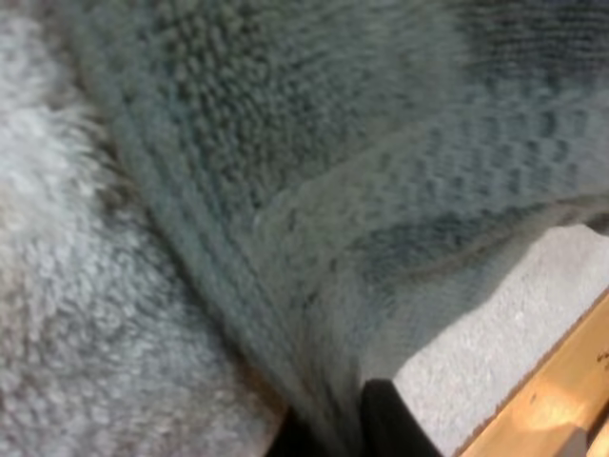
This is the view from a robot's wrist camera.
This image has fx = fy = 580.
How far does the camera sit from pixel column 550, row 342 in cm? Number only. 23.8
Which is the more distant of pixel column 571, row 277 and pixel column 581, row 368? pixel column 581, row 368
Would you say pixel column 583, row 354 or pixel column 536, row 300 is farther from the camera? pixel column 583, row 354
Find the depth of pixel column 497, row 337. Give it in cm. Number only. 19.5
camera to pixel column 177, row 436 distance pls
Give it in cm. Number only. 10.8
